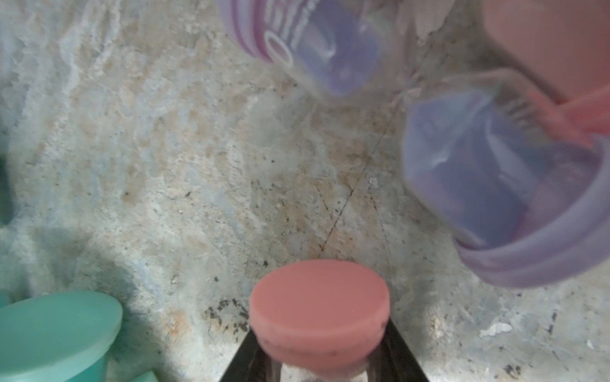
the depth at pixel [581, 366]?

82 mm

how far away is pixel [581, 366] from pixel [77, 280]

215 mm

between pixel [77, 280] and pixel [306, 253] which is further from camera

pixel [77, 280]

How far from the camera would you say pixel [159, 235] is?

109 mm

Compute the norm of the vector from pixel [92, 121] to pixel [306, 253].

106 mm

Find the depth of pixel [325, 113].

90 mm

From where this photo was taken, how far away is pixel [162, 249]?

110 mm

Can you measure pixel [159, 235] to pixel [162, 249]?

6 mm

